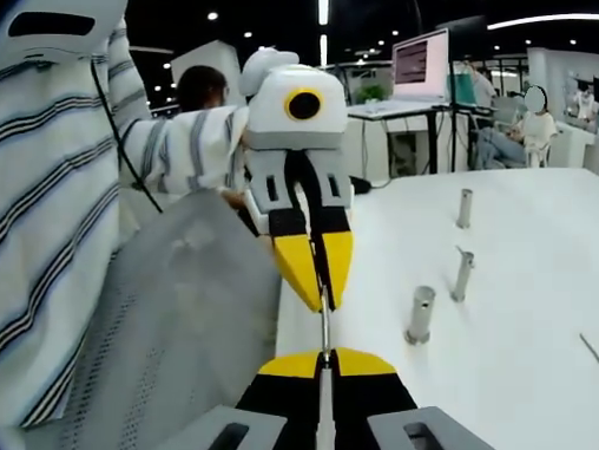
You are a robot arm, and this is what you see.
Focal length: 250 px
**Question:** From the point at [184, 291], how far is the point at [363, 64]? Measure in cm. Roughly is fine.
**Answer:** about 589 centimeters

**Question:** Is it the point at [379, 328] or the point at [445, 206] that's closer to the camera?
**Answer:** the point at [379, 328]

**Question:** Is the camera more than 10 centimeters away from the point at [442, 395]? Yes or no?
**Answer:** yes

